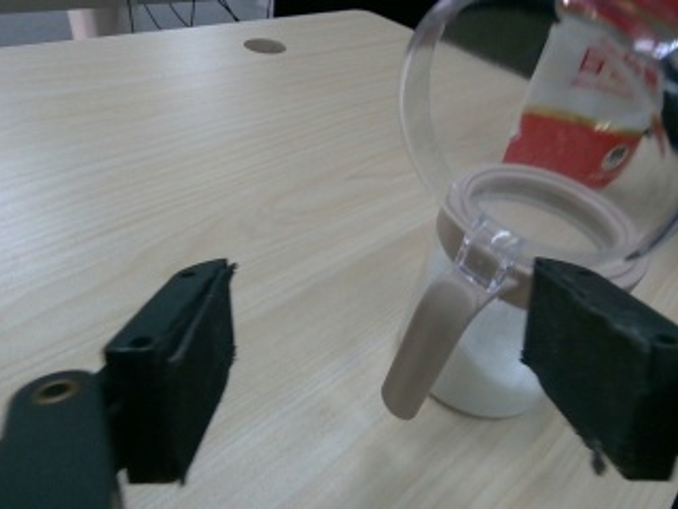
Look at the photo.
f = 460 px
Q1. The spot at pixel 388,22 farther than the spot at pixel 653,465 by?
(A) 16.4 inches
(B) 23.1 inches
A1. B

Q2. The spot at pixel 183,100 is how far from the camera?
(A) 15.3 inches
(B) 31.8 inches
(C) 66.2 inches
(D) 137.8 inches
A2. A

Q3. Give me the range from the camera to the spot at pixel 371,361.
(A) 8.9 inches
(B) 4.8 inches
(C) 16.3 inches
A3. A

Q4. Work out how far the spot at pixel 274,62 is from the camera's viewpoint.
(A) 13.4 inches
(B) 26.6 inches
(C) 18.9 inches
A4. C

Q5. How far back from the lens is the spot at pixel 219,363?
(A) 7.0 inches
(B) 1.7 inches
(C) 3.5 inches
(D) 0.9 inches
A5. C

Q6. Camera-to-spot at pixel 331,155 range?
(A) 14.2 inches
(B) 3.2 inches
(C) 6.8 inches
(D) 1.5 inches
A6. A

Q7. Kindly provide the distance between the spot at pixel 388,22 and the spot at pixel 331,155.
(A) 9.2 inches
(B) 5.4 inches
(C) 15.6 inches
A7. C

